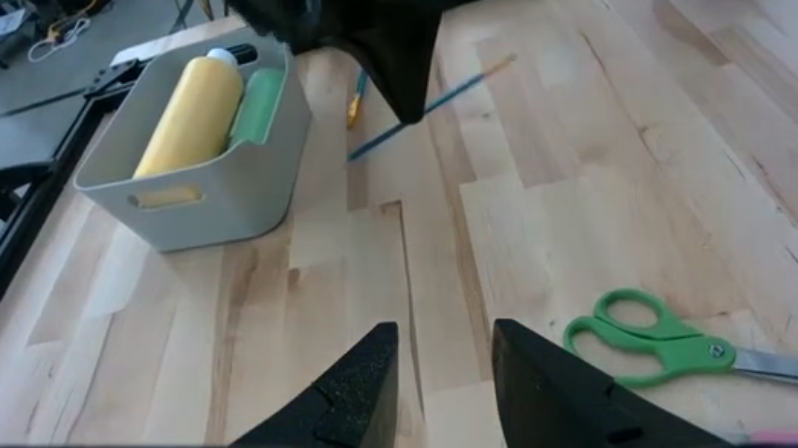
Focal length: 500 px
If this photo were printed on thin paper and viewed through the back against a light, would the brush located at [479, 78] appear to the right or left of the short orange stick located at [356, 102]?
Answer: Left.
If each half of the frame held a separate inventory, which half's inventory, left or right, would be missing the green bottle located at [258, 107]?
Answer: Right.
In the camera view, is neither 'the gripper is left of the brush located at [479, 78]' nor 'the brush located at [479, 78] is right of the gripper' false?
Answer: Yes.
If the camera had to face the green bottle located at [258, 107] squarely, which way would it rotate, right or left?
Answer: Left.
